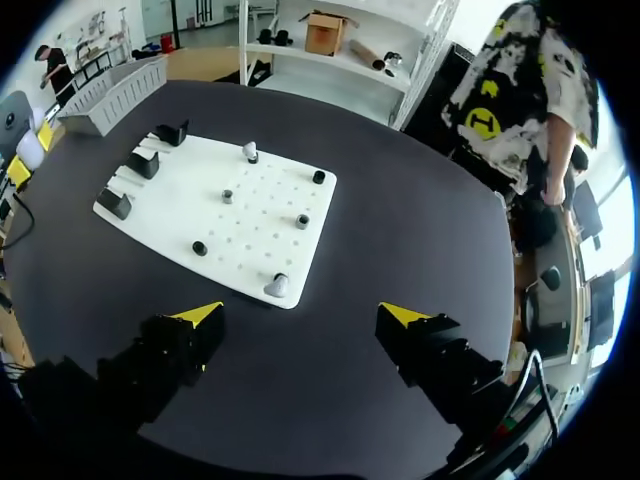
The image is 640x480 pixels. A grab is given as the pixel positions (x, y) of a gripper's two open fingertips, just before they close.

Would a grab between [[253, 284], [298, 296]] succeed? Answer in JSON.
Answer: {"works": true}

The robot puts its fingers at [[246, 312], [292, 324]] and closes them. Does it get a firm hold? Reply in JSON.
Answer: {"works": false, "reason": "slips"}

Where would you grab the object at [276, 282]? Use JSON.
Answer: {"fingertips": [[252, 289], [298, 292]]}

